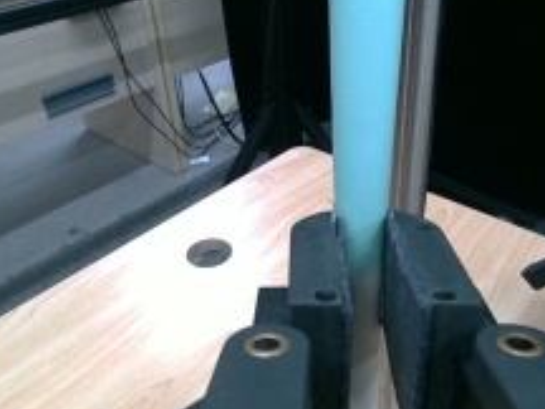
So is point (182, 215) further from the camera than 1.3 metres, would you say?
No

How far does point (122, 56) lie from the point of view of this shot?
Around 1.66 metres

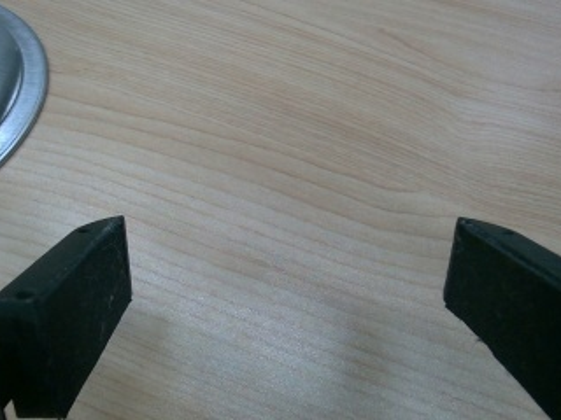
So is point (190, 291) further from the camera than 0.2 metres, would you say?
No

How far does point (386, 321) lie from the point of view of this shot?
Around 0.13 metres

